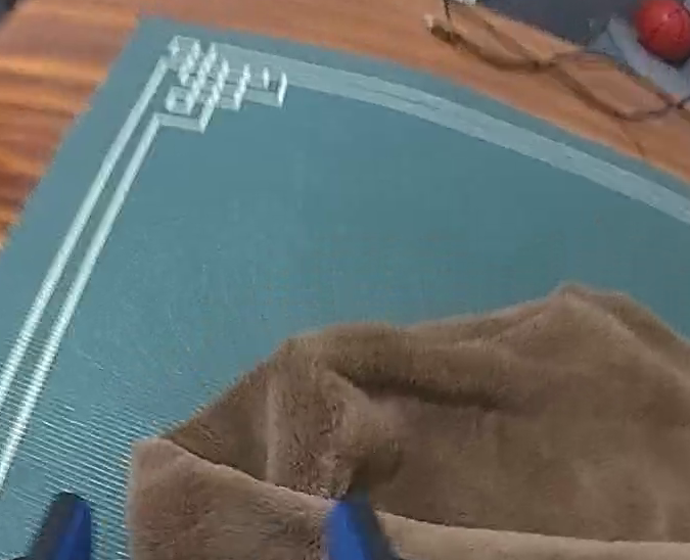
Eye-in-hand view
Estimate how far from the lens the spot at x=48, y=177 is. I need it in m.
0.270
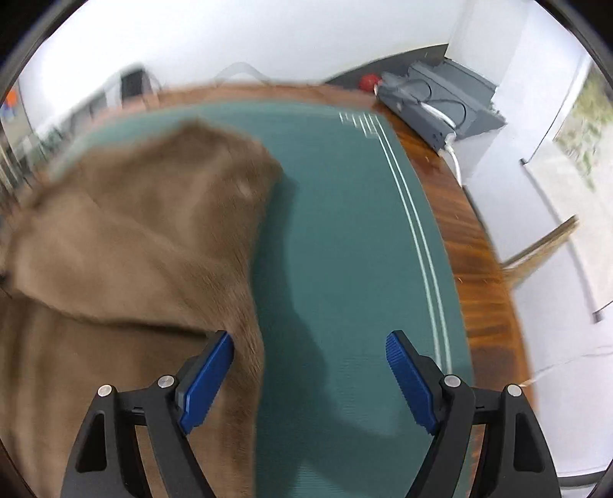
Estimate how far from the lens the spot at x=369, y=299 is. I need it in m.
0.194
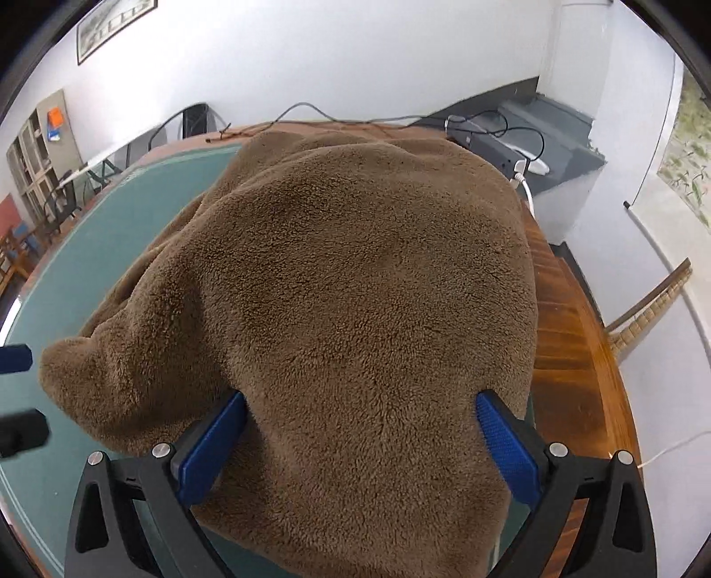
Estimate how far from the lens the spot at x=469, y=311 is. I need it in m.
0.115
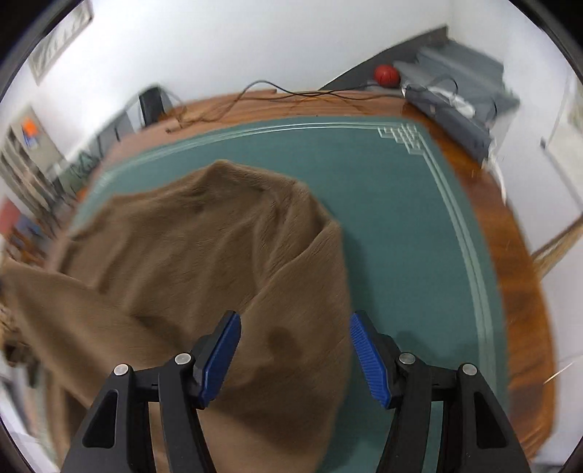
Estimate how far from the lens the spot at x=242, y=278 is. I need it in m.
0.170
